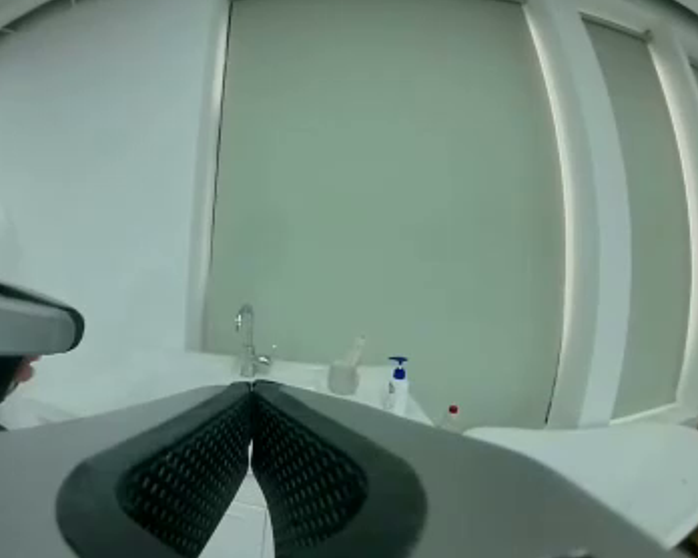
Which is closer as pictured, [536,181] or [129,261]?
[129,261]

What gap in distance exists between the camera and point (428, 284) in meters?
1.282

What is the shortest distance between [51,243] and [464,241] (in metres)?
1.842

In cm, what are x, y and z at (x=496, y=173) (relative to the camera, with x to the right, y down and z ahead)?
(66.4, -43.3, 128.9)

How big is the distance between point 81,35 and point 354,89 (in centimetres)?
152.2

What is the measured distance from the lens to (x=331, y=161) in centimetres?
120.2

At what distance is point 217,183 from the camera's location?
115.5 cm

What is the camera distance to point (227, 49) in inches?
43.40

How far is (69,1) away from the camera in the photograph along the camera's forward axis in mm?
801

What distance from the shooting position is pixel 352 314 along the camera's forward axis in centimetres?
125.6

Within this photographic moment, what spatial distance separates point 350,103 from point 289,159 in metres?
0.369

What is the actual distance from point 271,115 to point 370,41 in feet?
1.981

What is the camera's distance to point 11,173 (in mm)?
866

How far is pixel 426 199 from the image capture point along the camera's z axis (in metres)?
1.258

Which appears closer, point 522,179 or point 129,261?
point 129,261

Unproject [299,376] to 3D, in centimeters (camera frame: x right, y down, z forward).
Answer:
(-16.0, 34.3, 105.3)

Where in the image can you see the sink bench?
(576,464)
